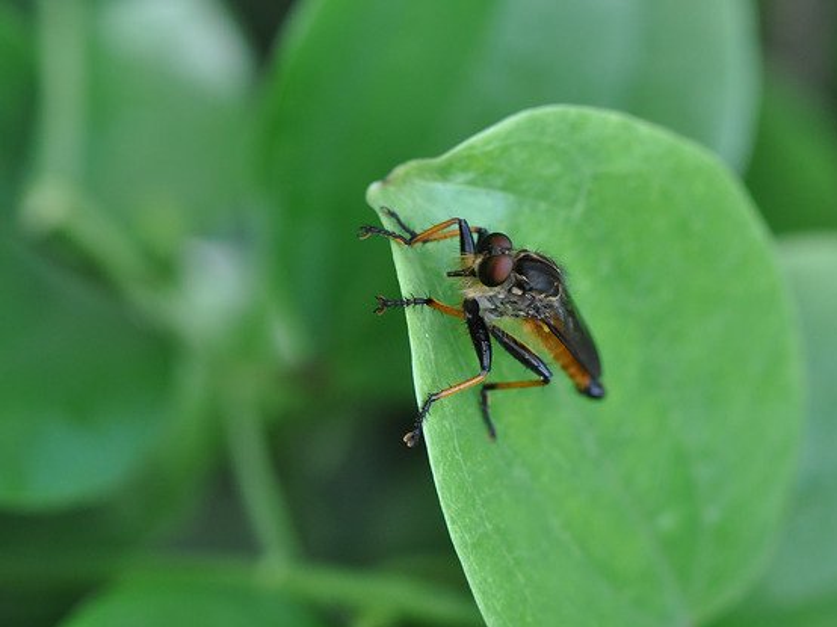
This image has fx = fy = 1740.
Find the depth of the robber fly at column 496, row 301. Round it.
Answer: 13 centimetres
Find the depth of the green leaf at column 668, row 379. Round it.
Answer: 13 centimetres
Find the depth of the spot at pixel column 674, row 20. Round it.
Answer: 15 centimetres
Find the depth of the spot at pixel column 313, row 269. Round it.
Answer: 16 centimetres
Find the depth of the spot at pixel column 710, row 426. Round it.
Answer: 13 centimetres
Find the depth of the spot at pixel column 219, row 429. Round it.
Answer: 17 centimetres
